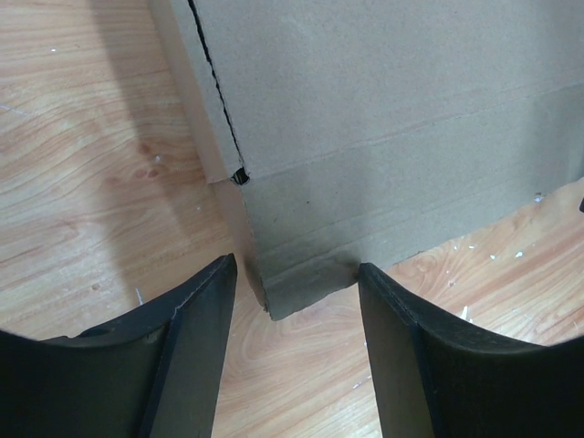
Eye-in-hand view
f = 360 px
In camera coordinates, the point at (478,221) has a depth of 18.7 centimeters.
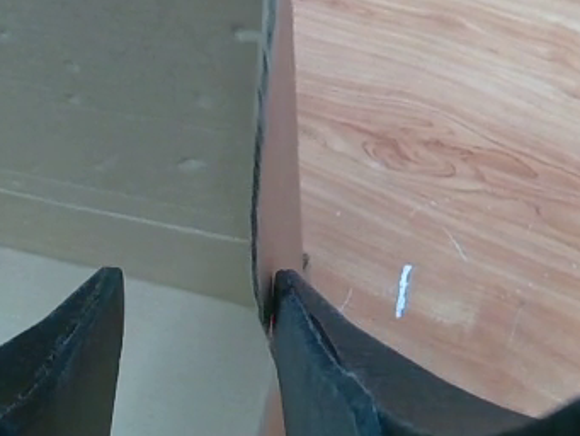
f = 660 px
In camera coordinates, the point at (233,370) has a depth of 29.1 centimeters.
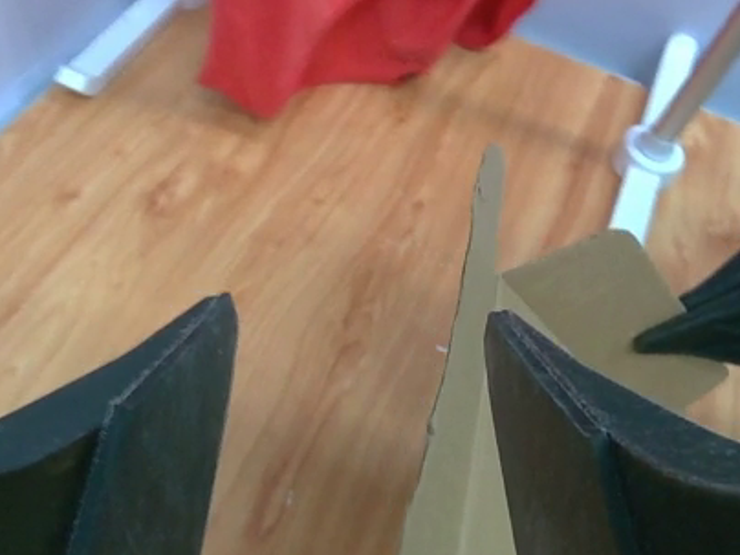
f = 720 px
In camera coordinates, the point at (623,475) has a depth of 7.1 centimeters.
